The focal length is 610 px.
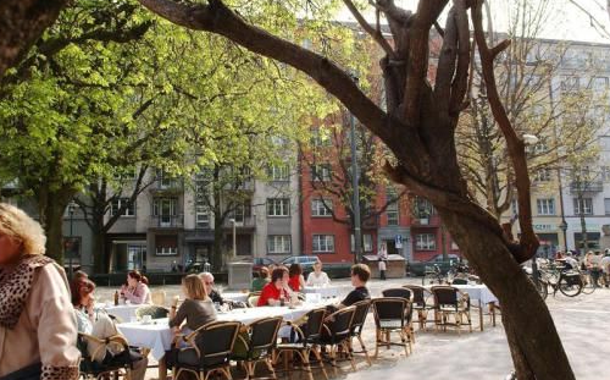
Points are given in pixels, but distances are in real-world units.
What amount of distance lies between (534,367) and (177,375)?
17.9 ft

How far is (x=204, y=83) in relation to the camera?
14595 millimetres

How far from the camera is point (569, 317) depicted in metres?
15.4

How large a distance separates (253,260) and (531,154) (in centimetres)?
2684

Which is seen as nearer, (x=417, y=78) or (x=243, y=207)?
(x=417, y=78)

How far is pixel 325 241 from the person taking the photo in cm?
5609

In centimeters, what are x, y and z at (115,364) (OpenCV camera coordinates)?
(-233, 214, 734)

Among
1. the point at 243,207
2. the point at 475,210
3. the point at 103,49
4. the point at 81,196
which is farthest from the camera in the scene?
the point at 243,207

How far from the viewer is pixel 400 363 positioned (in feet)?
32.1

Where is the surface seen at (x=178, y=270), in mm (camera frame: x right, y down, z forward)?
(-9380, 5981, 44625)

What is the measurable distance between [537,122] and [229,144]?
12540 mm

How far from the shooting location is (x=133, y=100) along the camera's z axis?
19.8 metres

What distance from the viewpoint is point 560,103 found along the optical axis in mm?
25845

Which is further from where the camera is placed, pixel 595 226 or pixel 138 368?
pixel 595 226

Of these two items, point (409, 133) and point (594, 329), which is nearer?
point (409, 133)

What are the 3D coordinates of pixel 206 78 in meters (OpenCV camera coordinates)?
(-2.37, -2.68, 14.49)

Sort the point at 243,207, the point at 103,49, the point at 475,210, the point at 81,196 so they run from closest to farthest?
the point at 475,210
the point at 103,49
the point at 81,196
the point at 243,207

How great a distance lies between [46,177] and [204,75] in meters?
5.55

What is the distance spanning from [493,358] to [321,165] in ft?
111

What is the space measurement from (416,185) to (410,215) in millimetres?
53363

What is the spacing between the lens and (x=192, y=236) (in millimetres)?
53306

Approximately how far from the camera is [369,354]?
420 inches

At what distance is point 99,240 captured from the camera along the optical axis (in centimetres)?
3817
